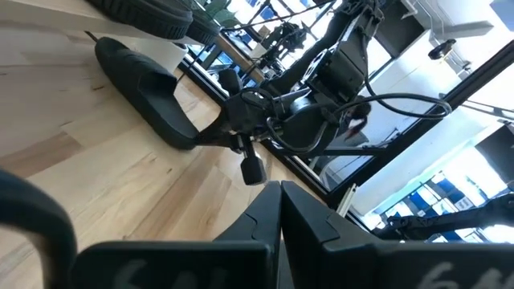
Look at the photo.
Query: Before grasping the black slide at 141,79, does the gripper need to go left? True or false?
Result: True.
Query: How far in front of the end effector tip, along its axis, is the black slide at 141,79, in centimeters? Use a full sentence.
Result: Moving straight along its axis, the tool tip reaches the level of the black slide at 141,79 after 33.5 cm.
